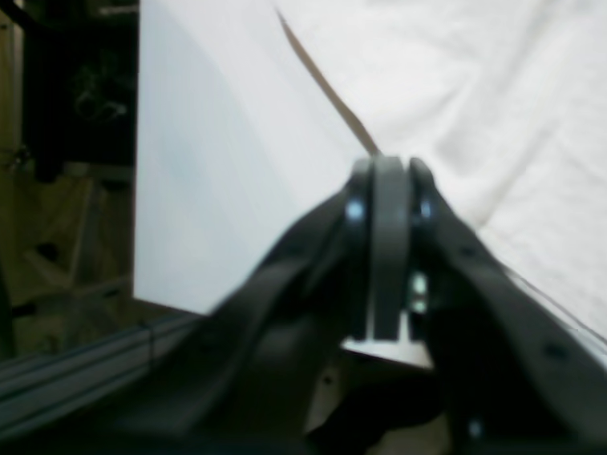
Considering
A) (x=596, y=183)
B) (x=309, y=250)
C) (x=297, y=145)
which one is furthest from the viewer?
(x=297, y=145)

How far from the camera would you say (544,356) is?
0.060 meters

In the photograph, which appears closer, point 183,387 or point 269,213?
point 183,387

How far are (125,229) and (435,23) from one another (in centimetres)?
128.4

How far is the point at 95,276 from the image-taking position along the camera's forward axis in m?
1.414

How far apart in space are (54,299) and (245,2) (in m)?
1.242

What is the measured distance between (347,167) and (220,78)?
9.5 cm

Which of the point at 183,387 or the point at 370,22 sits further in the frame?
the point at 370,22

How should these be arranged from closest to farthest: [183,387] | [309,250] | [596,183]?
[183,387], [309,250], [596,183]

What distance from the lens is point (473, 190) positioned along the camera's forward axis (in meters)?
0.180

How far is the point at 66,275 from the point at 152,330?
3.265ft

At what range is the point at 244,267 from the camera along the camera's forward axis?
254 millimetres

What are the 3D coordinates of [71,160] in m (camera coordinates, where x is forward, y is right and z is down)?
(0.989, -0.467, -0.140)

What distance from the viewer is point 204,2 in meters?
0.255

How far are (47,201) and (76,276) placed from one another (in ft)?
0.980

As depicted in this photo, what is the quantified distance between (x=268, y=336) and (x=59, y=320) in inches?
53.94

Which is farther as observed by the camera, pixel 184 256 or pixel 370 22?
pixel 184 256

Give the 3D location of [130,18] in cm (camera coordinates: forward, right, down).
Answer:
(85.3, -31.2, -38.7)

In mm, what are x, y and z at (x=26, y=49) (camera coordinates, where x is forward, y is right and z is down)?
(945, -533, -352)

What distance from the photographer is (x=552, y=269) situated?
16.5 cm

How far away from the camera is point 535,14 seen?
15.9 cm

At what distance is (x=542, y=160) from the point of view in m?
0.163

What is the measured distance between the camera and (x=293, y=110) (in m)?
0.228
